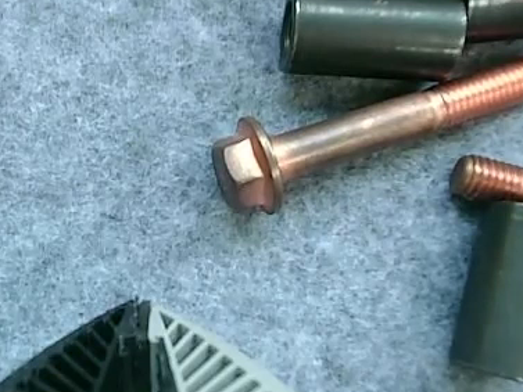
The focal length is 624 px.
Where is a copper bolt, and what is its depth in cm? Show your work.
Position in the image: (382, 135)
Endpoints: (217, 174), (507, 111)
Apparent size = √((507 - 217)² + (174 - 111)²) = 297 px
Physical size ≈ 6.5 cm
Depth = focal length · physical size / apparent size = 624 · 6.5 / 297 = 13.7 cm
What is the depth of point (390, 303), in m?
0.131
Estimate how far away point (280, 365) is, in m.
0.131
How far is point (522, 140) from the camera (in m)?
0.134
